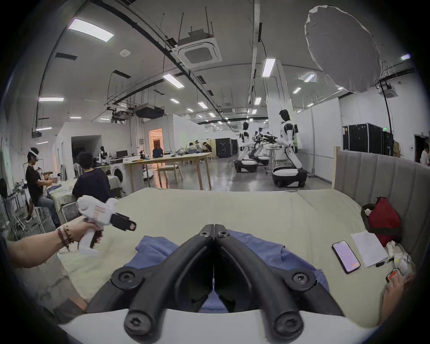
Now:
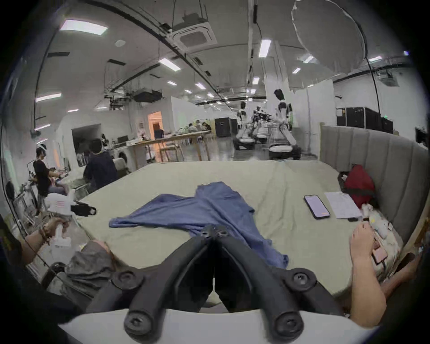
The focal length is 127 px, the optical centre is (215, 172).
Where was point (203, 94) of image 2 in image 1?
[204, 113]
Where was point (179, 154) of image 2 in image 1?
[177, 174]
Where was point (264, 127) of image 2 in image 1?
[266, 148]
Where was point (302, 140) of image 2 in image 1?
[306, 161]
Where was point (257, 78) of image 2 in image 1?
[259, 99]
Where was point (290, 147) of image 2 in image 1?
[296, 170]
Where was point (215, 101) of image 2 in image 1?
[216, 121]
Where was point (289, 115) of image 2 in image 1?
[294, 136]
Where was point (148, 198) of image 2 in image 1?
[136, 243]
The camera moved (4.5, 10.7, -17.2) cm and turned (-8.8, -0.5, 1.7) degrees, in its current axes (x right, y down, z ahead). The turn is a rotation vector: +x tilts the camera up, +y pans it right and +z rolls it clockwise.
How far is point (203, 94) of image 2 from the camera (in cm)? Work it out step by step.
In image 1: (204, 113)
Lens distortion: too large to triangulate
Depth ≈ 749.6 cm
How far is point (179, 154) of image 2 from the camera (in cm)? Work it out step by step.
In image 1: (177, 174)
Lens distortion: small
Without the rotation = (177, 174) rotated by (8.8, 0.5, -1.7) degrees = (178, 156)
Shift in y = 156 − 154 = 2 px, too small to triangulate
Depth ≈ 358.3 cm
